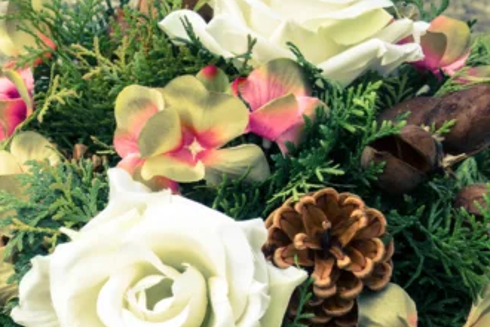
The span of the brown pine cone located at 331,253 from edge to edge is 4.4 cm.
